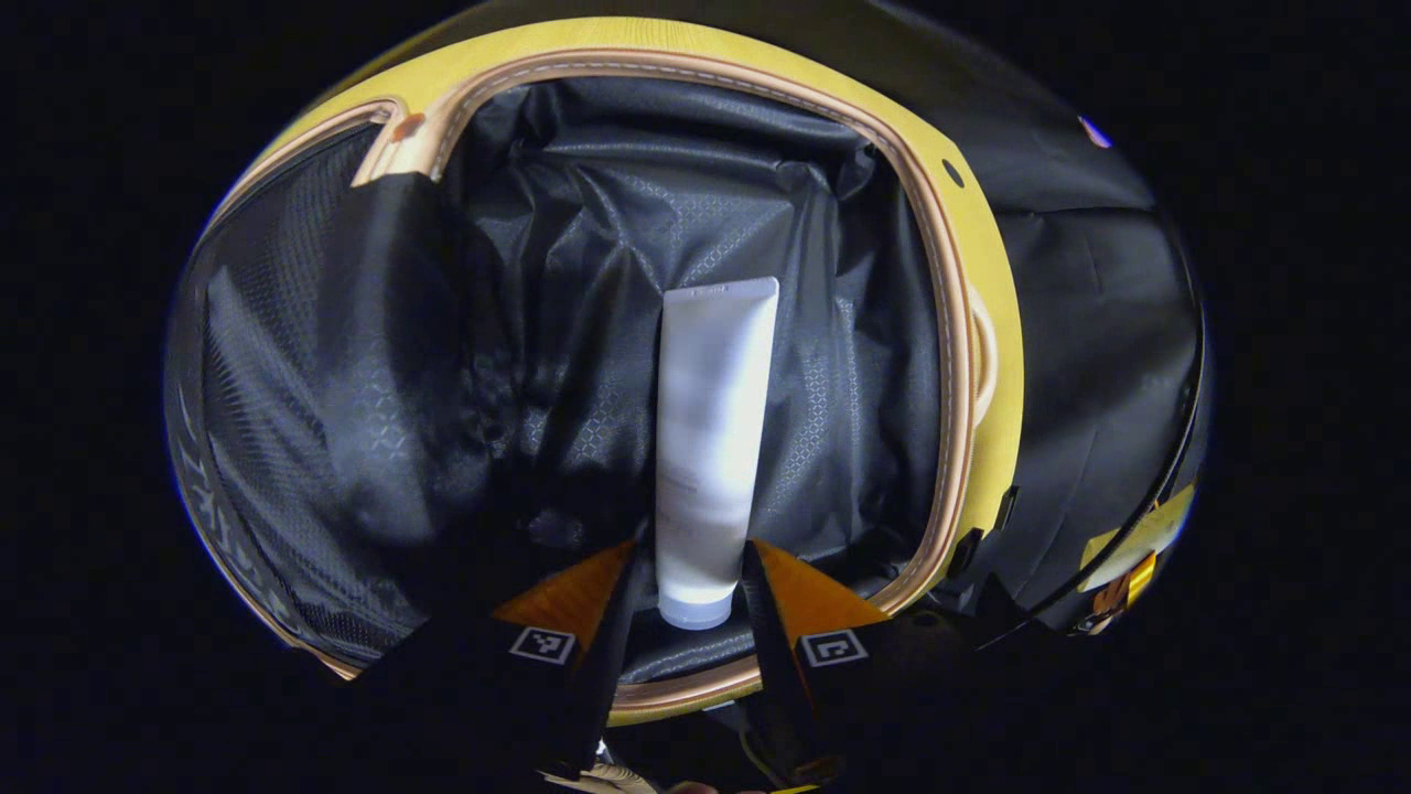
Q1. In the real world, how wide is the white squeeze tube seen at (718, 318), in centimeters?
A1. Around 4 centimeters, I'd say.

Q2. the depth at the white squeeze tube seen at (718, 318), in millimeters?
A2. It's 115 millimeters away.

